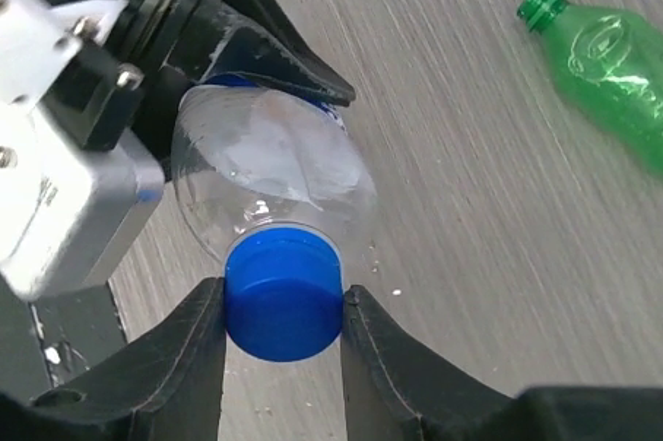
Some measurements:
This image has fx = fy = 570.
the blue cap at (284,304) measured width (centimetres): 2.7
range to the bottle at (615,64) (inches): 13.6
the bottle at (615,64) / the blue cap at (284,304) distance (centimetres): 31.3
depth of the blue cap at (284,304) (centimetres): 13.3
